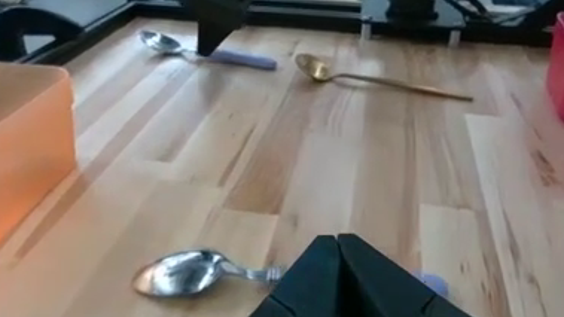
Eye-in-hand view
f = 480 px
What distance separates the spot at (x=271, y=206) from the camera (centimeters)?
31.6
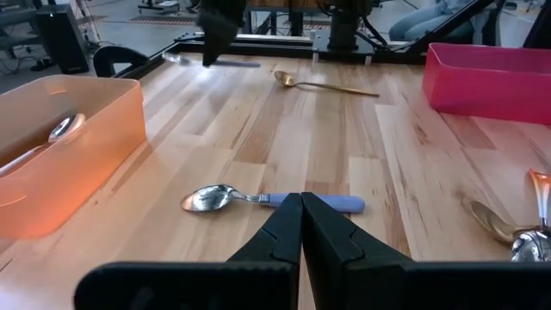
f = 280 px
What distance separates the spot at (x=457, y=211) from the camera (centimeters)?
24.9
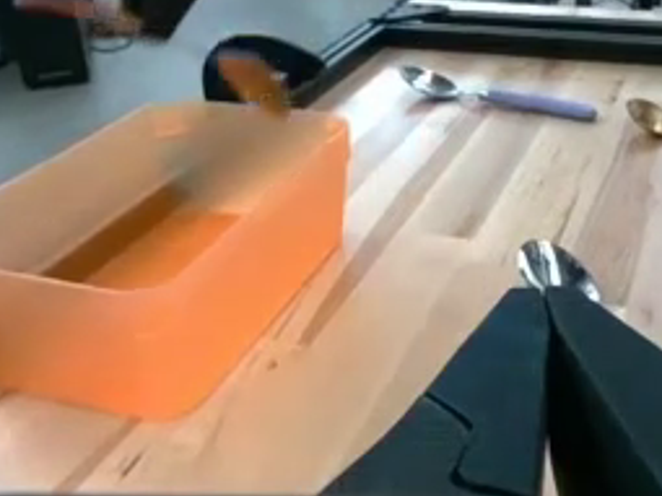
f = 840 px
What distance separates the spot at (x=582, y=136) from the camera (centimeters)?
56.8
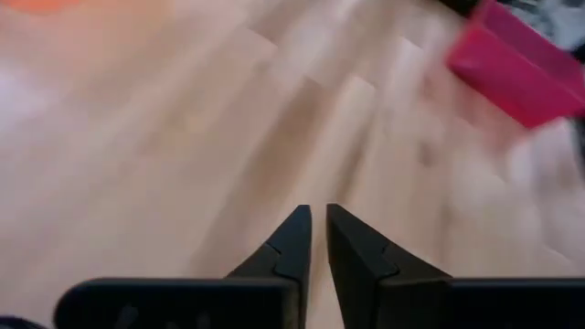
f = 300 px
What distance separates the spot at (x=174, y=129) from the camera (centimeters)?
22.5
